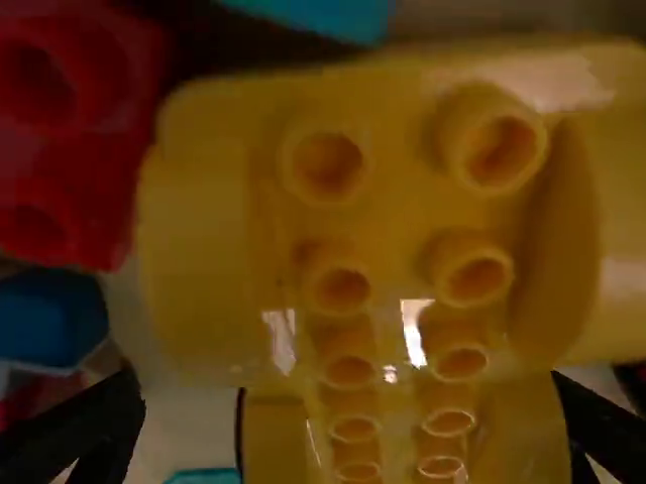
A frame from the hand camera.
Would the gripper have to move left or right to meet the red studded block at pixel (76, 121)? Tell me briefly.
left
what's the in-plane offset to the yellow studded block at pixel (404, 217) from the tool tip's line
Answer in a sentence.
The move is 0.8 centimetres to the right and 5.5 centimetres up.
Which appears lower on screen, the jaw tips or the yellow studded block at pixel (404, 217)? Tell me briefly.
The jaw tips are lower in the picture.
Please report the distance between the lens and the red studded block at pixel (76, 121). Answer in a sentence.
It's roughly 4.1 centimetres from the lens.
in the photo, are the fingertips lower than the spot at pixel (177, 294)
Yes.
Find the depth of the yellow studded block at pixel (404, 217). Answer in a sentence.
It's about 4.8 centimetres away.
